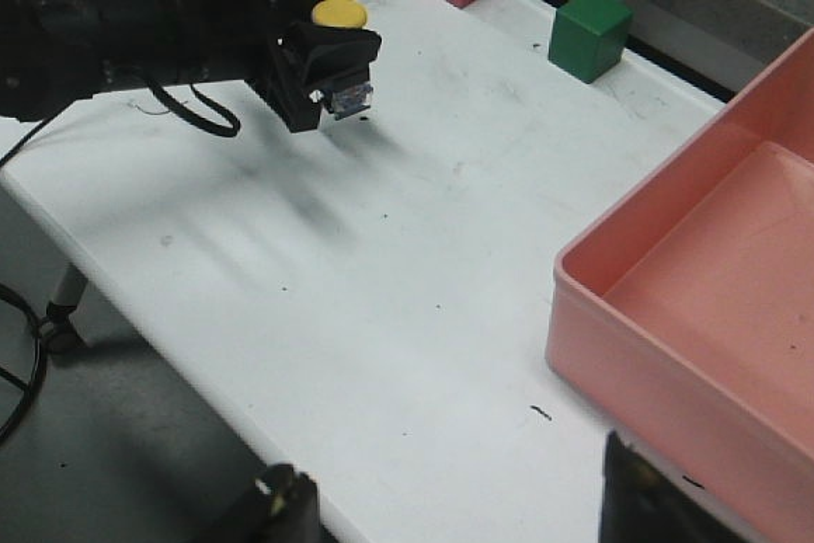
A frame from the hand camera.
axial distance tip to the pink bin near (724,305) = 35.7 cm
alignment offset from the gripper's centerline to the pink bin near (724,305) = right 19.0 cm, down 8.8 cm
